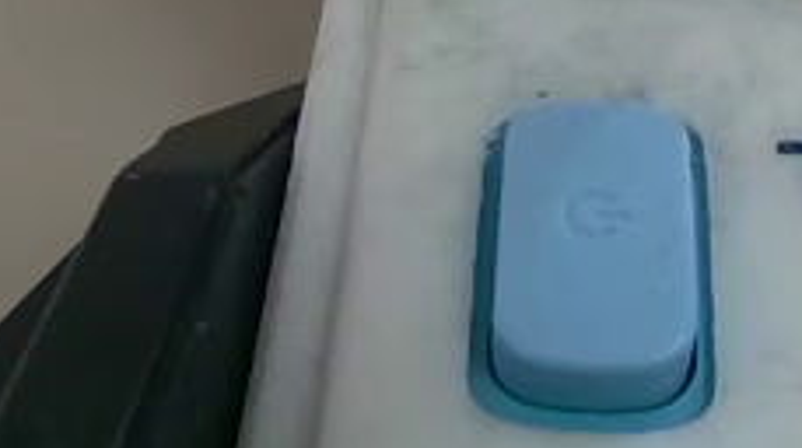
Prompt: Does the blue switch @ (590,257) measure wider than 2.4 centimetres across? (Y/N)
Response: N

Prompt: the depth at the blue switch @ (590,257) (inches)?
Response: 3.0 inches

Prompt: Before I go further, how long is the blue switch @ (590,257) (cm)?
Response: 1.9 centimetres

